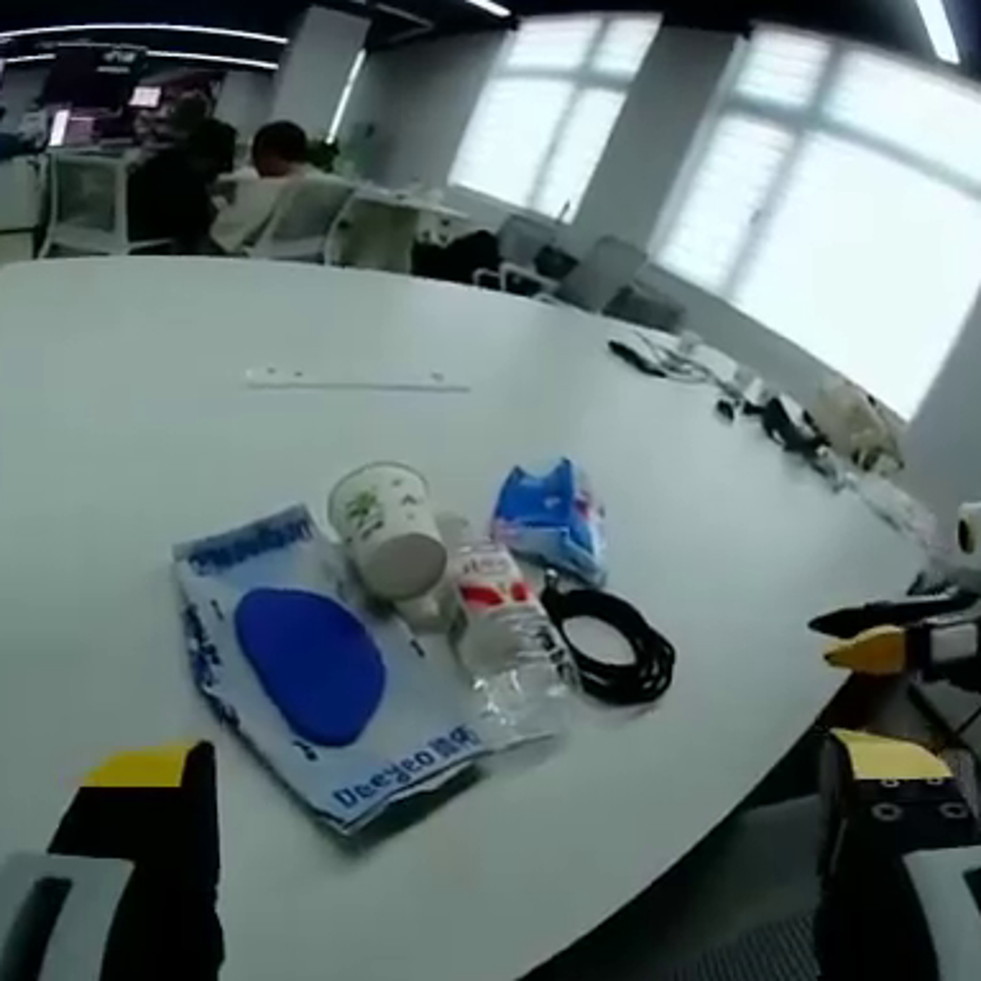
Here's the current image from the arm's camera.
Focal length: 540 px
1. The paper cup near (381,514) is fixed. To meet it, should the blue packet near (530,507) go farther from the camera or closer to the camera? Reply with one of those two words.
Closer.
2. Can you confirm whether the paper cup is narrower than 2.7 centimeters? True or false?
False.
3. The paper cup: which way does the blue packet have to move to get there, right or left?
Left.
